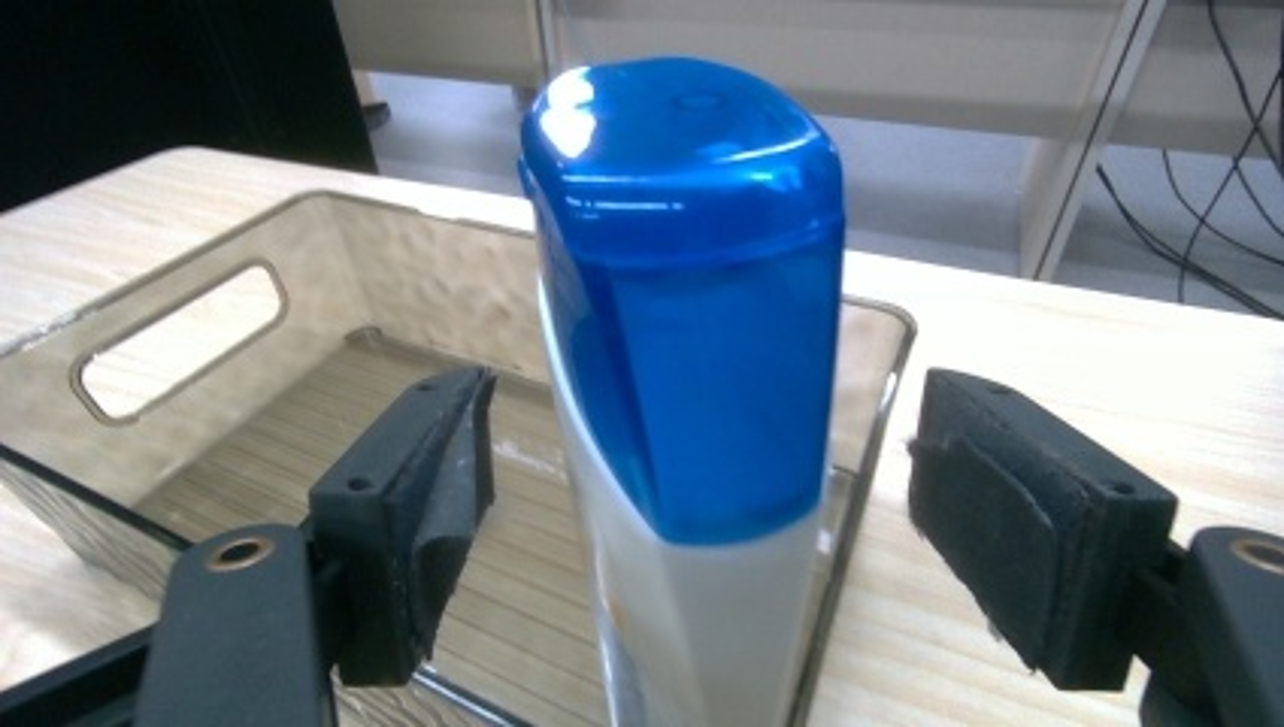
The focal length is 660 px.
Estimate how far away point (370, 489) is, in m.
0.067
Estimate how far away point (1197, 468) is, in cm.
24.6
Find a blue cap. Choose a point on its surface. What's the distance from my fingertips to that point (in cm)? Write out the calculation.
Where the fingertips would meet: at (693, 401), depth: about 11.2 cm
Blue cap: at (682, 174), depth: about 6.1 cm
Forward = object depth - fingertip depth = 6.1 - 11.2 = -5.1 cm
Right of the fingertips: about -0.5 cm
Down from the fingertips: about -2.4 cm
Total distance = sqrt(forward^2 + right^2 + down^2) = sqrt((-5.1)^2 + (-0.5)^2 + (-2.4)^2) = 5.7 cm
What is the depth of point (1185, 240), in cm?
148.3
